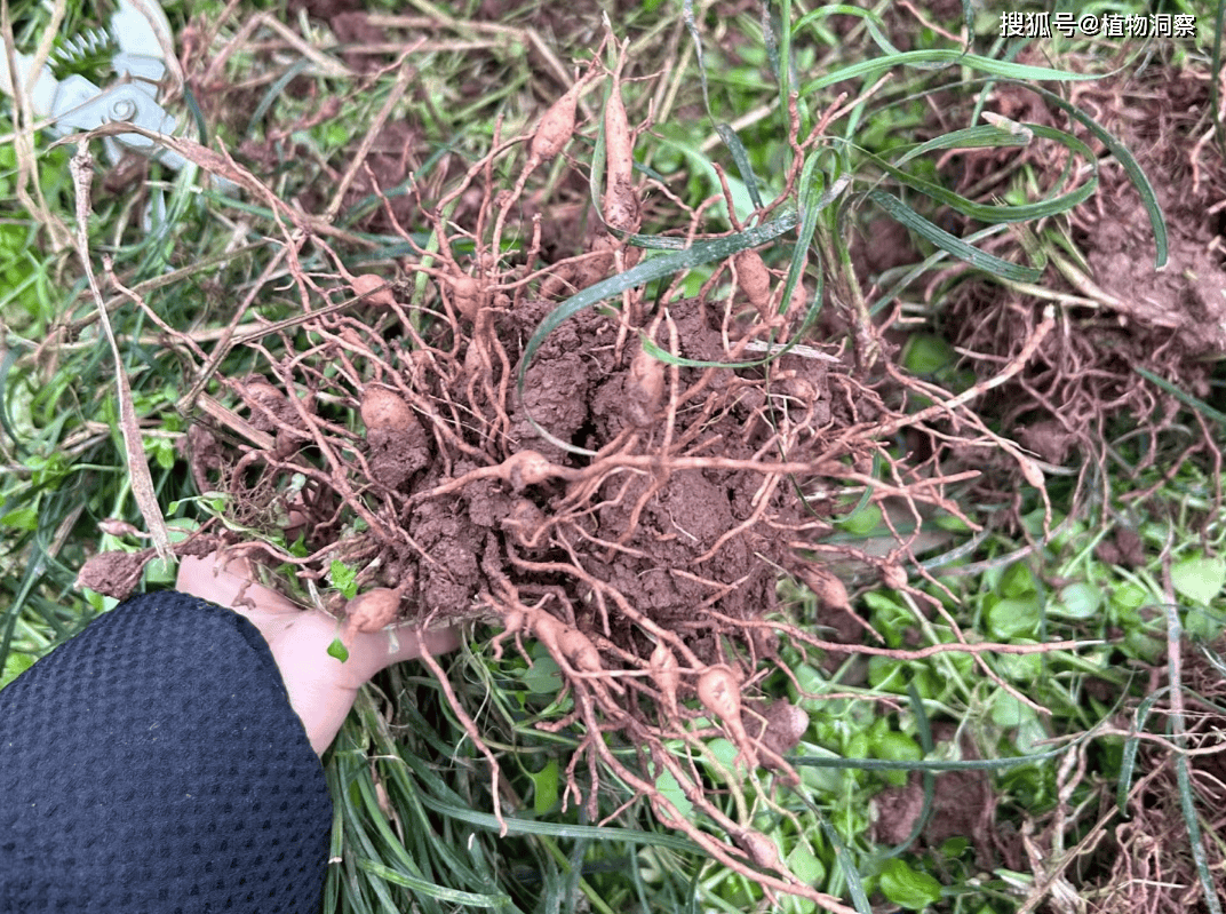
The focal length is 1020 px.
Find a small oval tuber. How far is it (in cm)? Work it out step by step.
Location: (644, 388)
Endpoints: (642, 427), (646, 351)
Span in the image = √((646 - 642)² + (427 - 351)²) = 76 px
Real span ≈ 2.2 cm
Depth = focal length · real span / span in the image = 1020 · 2.2 / 76 = 29.5 cm
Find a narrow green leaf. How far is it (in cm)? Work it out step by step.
Location: (940, 61)
Endpoints: (801, 89), (1097, 78)
Span in the image = √((1097 - 801)² + (89 - 78)²) = 296 px
Real span ≈ 9.9 cm
Depth = focal length · real span / span in the image = 1020 · 9.9 / 296 = 34.1 cm
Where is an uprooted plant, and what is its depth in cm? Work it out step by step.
Location: (599, 445)
Endpoints: (189, 348), (1066, 648)
Span in the image = √((1066 - 189)² + (648 - 348)²) = 927 px
Real span ≈ 30.4 cm
Depth = focal length · real span / span in the image = 1020 · 30.4 / 927 = 33.4 cm
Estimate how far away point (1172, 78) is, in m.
0.42
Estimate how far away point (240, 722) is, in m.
0.33
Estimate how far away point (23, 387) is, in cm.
43.6
